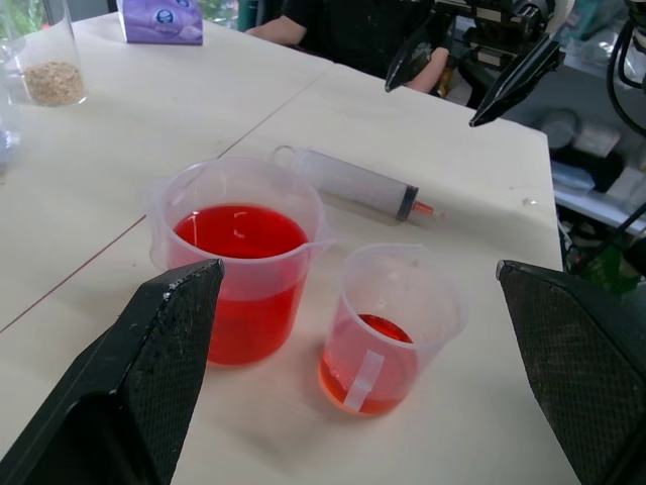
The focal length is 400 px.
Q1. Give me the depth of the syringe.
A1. 0.405 metres

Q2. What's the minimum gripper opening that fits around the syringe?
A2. 0.036 metres

